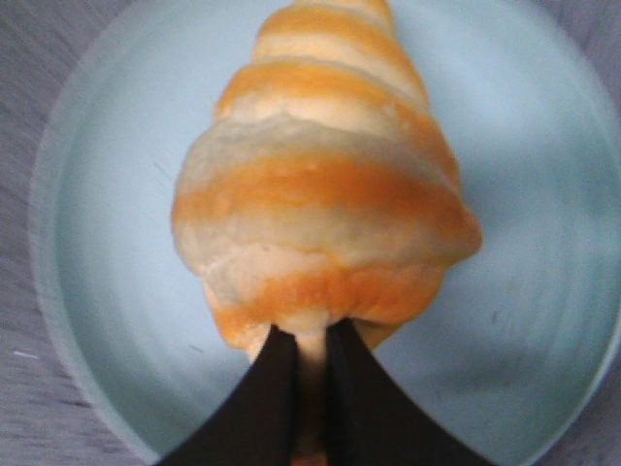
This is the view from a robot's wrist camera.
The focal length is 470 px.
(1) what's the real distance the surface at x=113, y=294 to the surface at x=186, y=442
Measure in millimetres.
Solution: 125 millimetres
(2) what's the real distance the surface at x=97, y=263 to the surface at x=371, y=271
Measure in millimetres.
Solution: 121 millimetres
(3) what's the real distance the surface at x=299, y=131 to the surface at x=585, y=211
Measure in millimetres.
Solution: 126 millimetres
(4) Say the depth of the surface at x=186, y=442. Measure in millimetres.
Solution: 67 millimetres
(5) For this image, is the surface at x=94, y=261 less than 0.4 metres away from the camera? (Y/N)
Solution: Y
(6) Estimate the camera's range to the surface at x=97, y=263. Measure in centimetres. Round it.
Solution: 18 centimetres
